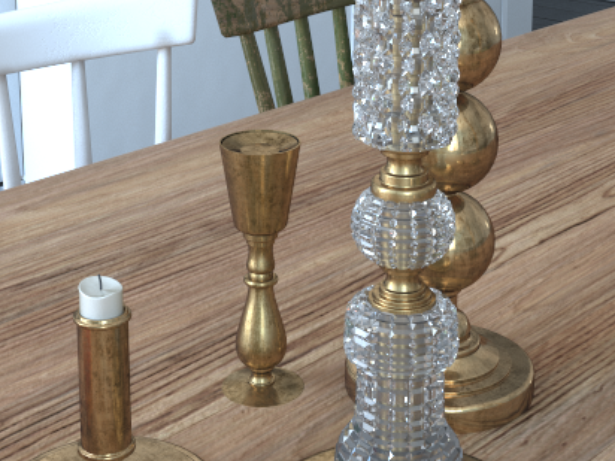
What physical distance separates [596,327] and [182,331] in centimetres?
24

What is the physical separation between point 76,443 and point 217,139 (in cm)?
48

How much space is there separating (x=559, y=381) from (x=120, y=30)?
1.82ft

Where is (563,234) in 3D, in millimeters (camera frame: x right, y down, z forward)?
(177, 2, 923)

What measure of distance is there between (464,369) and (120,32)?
1.81 feet

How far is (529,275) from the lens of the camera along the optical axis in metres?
0.86

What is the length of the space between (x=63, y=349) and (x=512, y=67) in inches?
27.5

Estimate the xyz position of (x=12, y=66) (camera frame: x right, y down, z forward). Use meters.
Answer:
(-0.25, -0.14, 1.11)

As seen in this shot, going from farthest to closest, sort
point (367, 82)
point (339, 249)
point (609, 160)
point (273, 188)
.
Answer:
point (609, 160) → point (339, 249) → point (273, 188) → point (367, 82)

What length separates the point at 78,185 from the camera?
39.3 inches

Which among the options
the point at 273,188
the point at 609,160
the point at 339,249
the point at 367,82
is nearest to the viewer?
the point at 367,82

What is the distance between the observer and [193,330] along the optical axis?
79 centimetres

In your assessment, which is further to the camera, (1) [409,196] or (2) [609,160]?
(2) [609,160]

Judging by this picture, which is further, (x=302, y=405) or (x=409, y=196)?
(x=302, y=405)

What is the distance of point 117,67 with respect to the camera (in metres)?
2.51

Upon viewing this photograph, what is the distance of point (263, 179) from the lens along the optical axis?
664mm

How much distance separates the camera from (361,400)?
1.82 ft

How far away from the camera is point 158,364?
2.45ft

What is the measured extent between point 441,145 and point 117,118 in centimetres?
209

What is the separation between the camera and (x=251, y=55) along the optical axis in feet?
4.03

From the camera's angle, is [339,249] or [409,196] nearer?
[409,196]

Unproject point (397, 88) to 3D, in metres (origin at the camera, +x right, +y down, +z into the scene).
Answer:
(0.03, -0.05, 0.49)

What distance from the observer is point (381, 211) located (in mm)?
517
